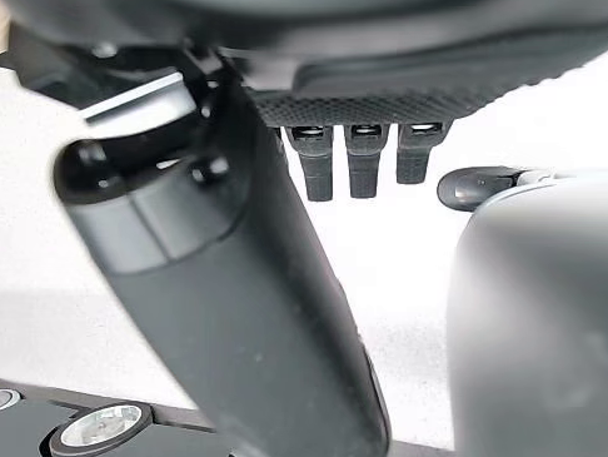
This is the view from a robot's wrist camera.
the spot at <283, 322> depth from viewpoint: 2.6 inches
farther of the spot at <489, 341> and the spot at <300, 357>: the spot at <489, 341>
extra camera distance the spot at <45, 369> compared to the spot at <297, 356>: 28.0 inches
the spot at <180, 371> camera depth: 2.6 inches
